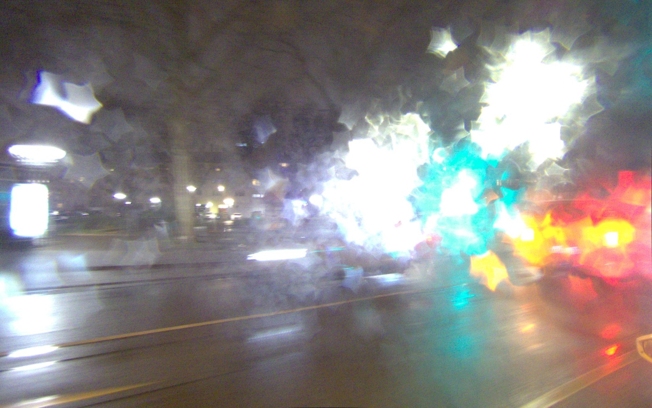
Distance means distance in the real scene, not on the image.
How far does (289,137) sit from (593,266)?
52.7 m

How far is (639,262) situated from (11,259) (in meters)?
16.0

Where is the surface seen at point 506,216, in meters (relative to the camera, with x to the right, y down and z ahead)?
(18.56, 0.99, 34.95)

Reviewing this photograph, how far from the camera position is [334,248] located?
670 centimetres

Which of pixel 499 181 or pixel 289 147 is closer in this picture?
pixel 499 181

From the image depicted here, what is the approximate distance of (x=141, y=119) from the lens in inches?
701

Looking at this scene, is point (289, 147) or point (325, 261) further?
point (289, 147)

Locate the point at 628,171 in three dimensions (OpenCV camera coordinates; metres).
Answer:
(38.44, -4.26, 42.86)

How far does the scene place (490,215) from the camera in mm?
35499

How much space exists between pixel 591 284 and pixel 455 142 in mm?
10327

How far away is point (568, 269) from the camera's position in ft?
23.4

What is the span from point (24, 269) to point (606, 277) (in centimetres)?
1379

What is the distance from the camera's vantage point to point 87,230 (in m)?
18.4

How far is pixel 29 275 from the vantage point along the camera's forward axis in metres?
8.17

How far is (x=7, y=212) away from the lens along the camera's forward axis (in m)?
10.4

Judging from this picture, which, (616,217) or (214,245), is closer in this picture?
(616,217)

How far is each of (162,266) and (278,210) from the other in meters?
7.55

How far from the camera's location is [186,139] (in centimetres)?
1463

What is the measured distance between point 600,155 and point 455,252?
6106cm

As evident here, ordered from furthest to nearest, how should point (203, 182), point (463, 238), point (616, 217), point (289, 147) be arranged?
1. point (203, 182)
2. point (289, 147)
3. point (463, 238)
4. point (616, 217)

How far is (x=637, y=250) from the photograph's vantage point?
23.5 ft

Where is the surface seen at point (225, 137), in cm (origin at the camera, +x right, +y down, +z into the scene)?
(-568, -364, 1848)

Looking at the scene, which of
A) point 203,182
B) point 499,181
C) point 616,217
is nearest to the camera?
point 616,217
